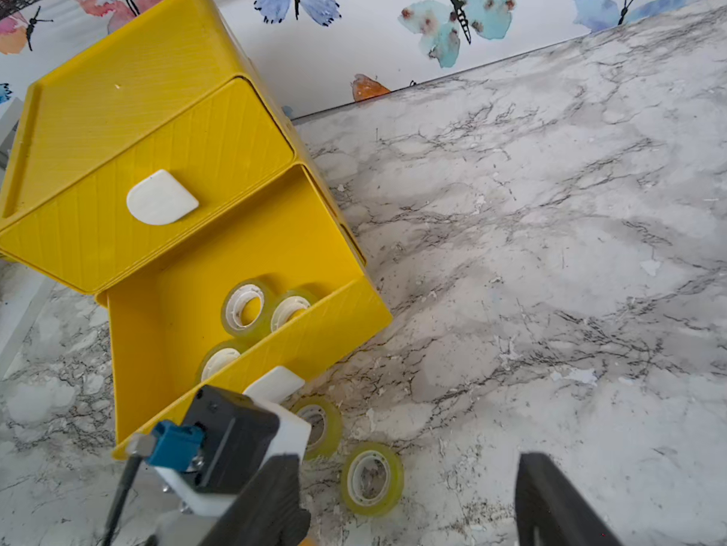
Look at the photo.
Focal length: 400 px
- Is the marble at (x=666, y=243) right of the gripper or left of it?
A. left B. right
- B.
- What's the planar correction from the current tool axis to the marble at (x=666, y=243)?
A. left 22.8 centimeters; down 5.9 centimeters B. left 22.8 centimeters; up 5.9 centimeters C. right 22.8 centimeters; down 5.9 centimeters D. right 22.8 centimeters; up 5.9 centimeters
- C.
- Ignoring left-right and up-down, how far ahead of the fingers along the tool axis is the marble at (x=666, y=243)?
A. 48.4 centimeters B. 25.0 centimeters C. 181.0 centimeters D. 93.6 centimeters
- B.
